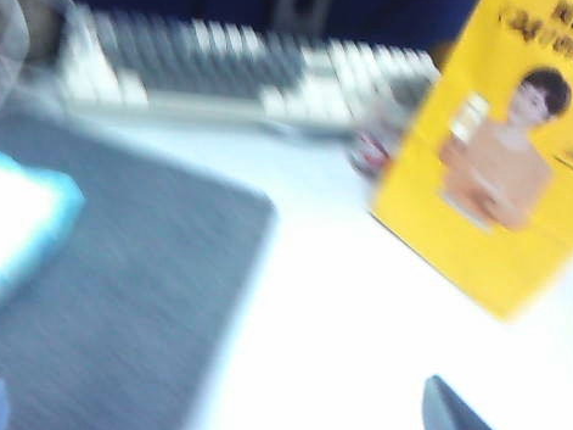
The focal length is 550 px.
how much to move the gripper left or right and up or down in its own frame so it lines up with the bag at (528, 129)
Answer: right 19.1 centimeters and down 8.9 centimeters
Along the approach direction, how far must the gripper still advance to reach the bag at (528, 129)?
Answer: about 28.6 centimeters
